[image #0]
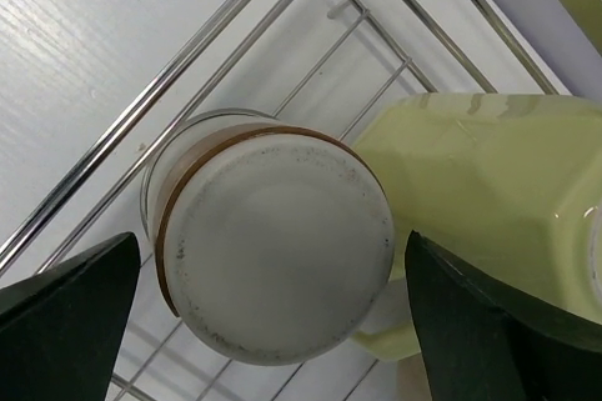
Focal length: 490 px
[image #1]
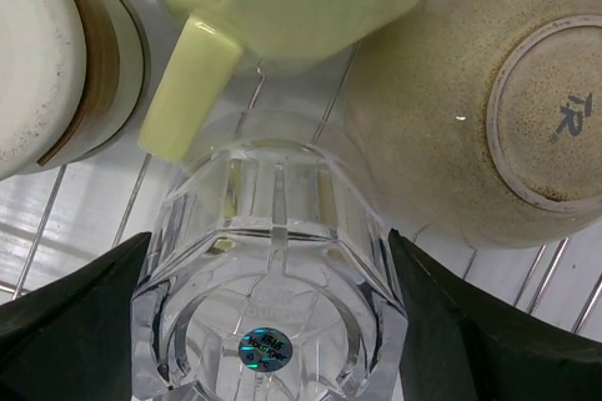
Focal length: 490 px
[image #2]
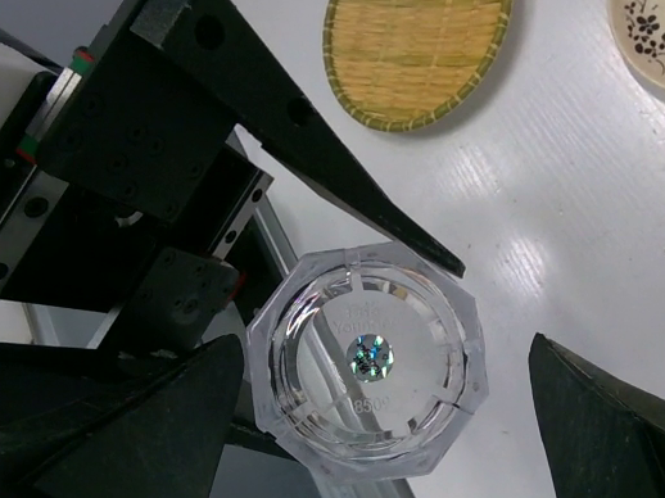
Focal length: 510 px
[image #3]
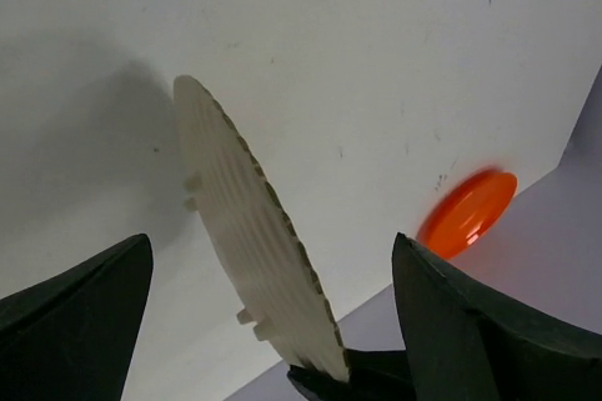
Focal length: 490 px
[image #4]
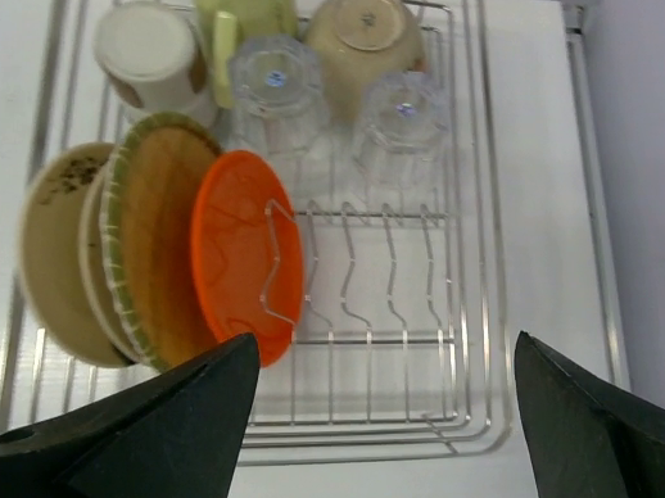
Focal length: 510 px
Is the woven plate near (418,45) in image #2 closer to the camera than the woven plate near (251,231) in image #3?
No

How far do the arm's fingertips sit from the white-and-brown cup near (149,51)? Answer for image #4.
0.312 metres

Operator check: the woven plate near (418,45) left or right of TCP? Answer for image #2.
Right

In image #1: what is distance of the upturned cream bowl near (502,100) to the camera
0.138 metres

